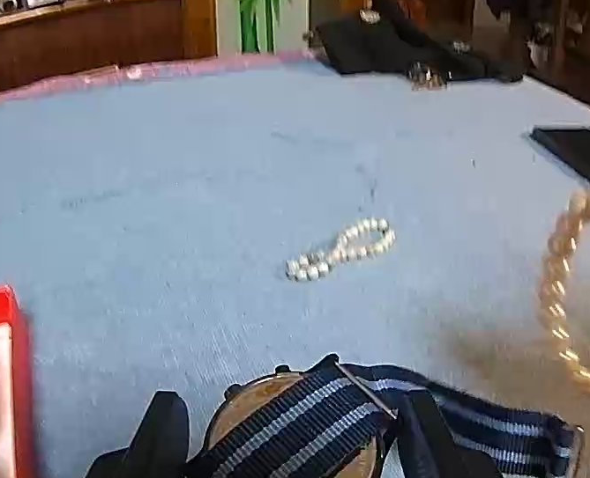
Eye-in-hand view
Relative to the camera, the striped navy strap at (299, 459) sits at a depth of 10 cm.
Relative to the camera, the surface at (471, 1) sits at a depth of 438 cm.
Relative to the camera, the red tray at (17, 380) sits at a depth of 19 cm.
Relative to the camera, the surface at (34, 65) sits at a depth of 68 cm.
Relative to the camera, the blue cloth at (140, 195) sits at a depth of 36 cm.
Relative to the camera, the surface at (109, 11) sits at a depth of 70 cm.
